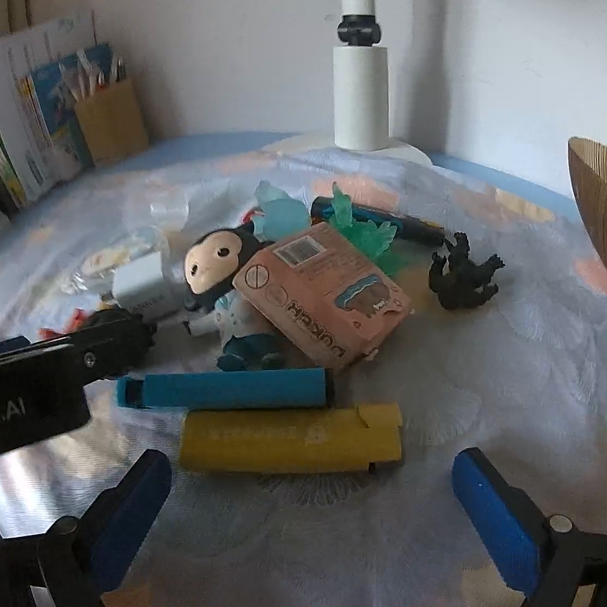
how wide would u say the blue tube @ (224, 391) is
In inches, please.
0.5 in
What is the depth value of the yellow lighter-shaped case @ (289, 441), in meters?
0.113 m
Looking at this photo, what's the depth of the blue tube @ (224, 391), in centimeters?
11.5 cm
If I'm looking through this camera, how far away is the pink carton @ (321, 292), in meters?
0.128 m
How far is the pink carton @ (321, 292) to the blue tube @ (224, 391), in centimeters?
5.2 cm
